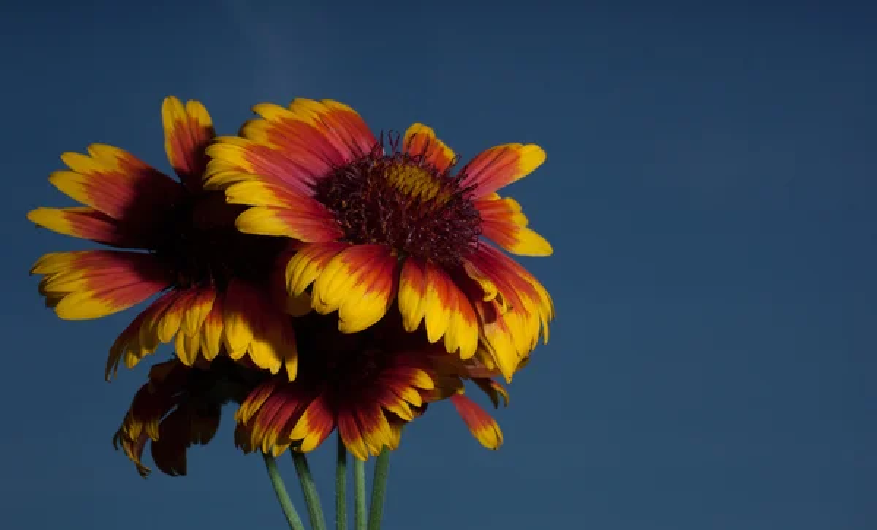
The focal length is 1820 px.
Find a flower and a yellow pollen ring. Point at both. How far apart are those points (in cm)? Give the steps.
Flower: at (392, 225), depth ~ 31.9 cm
Yellow pollen ring: at (417, 183), depth ~ 32.9 cm
Offset in the image plane ~ 0.9 cm
Depth offset = 32.9 - 31.9 = 1.0 cm
Straight-line distance = sqrt(offset in the image plane**2 + depth offset**2) = sqrt(0.9**2 + 1.0**2) = 1.3 cm
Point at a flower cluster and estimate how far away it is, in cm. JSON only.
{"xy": [300, 278], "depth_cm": 29.5}
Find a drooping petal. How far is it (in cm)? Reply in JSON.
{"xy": [98, 281], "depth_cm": 31.5}
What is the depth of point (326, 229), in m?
0.312
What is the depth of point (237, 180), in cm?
30.4
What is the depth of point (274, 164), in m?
0.321
